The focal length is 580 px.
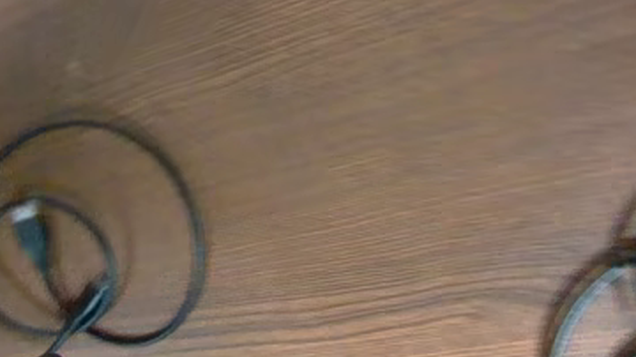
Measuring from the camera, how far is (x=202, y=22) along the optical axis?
0.383 m

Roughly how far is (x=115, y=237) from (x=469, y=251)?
9.86 inches

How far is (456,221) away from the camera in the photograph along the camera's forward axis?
1.089 feet

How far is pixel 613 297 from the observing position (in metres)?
0.305

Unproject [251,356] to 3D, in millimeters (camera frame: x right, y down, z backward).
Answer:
(-44, 120, -384)

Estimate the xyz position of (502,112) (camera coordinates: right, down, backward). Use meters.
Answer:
(0.103, -0.037, -0.320)

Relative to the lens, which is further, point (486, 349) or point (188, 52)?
point (188, 52)

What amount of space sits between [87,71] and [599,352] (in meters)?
0.381

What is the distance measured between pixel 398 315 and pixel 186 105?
0.644 feet

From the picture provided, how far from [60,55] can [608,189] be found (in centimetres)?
37.8

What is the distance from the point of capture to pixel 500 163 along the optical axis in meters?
0.321

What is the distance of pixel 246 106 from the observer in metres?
0.375

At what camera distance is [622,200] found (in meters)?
0.301

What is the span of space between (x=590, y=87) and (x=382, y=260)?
152 millimetres

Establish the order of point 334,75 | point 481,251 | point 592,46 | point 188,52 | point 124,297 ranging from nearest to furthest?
1. point 592,46
2. point 481,251
3. point 334,75
4. point 188,52
5. point 124,297

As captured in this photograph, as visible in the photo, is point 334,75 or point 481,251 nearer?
point 481,251

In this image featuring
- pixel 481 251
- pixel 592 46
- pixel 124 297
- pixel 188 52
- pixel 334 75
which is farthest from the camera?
pixel 124 297

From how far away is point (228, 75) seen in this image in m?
0.378

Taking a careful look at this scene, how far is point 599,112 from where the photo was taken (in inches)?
11.90

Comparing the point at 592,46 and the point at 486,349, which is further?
the point at 486,349

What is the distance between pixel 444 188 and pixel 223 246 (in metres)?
0.152

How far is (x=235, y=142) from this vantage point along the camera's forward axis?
379mm

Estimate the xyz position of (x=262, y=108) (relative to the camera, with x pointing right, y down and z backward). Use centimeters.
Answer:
(-3.6, -4.5, -37.1)
